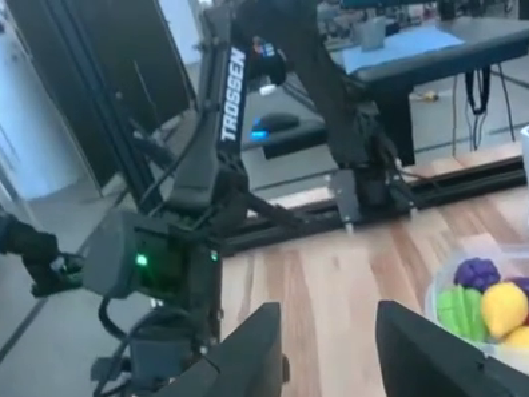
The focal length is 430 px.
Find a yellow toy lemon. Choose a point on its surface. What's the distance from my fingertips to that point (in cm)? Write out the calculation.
Where the fingertips would meet: at (331, 316), depth ≈ 10.9 cm
Yellow toy lemon: at (505, 300), depth ≈ 41.0 cm
Forward = object depth − fingertip depth = 41.0 − 10.9 = 30.1 cm
Right of the fingertips ≈ 19.6 cm
Down from the fingertips ≈ 3.7 cm
Total distance = √(forward² + right² + down²) = √(30.1² + 19.6² + 3.7²) = 36.1 cm
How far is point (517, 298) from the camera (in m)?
0.408
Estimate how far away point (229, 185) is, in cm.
42.1
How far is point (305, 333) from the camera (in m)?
0.538
